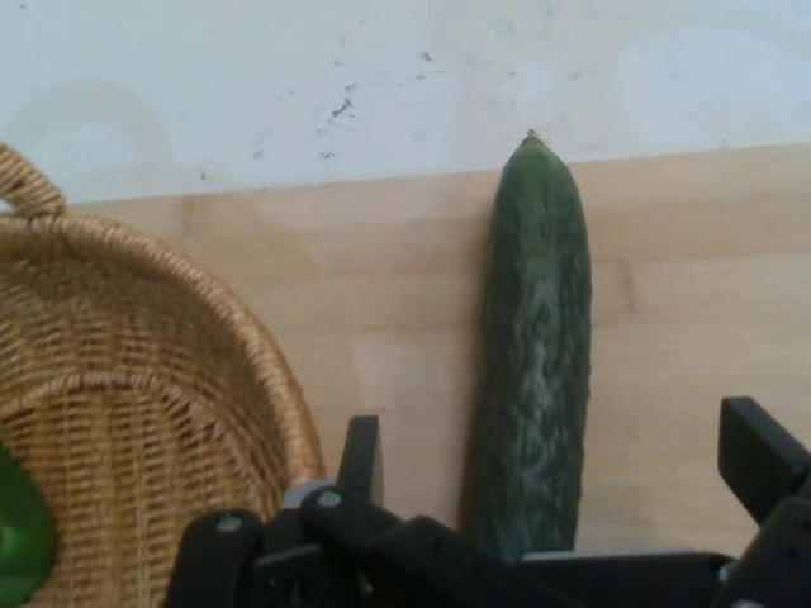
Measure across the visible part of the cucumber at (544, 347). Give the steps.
True size: about 3.8 cm
Edges: (481, 340), (589, 352)
Apparent size = sqrt((589 - 481)^2 + (352 - 340)^2) = 109 px
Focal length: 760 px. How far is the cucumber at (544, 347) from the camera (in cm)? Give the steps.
Distance from the camera = focal length * true size / apparent size = 760 * 3.8 / 109 = 26.5 cm
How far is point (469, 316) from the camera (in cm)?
30.6
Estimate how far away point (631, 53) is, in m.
0.35
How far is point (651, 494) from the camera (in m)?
0.27
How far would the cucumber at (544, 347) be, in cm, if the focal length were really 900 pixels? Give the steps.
Distance from the camera = focal length * true size / apparent size = 900 * 3.8 / 109 = 31.4 cm
